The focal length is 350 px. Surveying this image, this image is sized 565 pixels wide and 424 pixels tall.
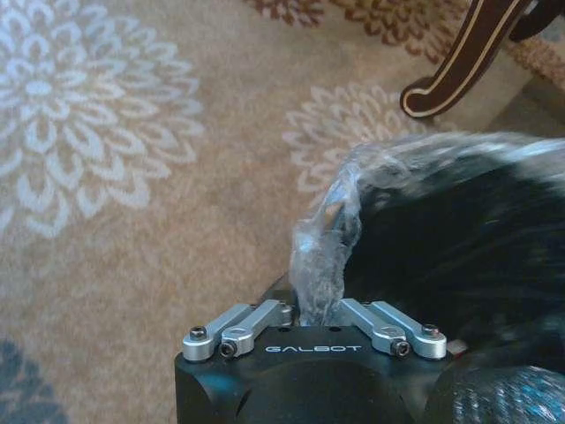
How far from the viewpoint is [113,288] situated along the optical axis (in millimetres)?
383

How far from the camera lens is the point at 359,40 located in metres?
0.810

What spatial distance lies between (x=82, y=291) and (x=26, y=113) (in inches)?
10.42

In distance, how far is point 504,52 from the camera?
103.0 cm

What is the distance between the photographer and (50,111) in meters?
0.468

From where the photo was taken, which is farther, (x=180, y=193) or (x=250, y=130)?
(x=250, y=130)

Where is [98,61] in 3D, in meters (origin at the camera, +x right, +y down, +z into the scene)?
(-0.293, -0.244, 0.537)

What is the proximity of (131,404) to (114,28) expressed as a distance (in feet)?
1.893

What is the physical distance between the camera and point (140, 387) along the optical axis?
13.60 inches

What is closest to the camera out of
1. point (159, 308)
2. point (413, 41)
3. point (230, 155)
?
point (159, 308)

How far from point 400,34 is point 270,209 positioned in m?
0.678

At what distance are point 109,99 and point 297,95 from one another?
0.317m

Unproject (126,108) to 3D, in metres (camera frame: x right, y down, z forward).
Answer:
(-0.236, -0.162, 0.510)

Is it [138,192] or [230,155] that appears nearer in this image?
[138,192]

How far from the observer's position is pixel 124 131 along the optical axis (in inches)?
19.25

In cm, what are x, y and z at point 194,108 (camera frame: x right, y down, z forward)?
(-14.6, -17.4, 55.0)

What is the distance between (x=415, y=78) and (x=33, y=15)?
0.743 metres

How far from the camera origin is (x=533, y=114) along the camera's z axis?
0.892 m

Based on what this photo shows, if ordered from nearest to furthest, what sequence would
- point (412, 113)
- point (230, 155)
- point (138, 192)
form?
point (138, 192)
point (230, 155)
point (412, 113)

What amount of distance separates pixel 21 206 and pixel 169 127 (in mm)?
215

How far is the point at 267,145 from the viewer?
0.558m

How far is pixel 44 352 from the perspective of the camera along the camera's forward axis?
0.334 metres
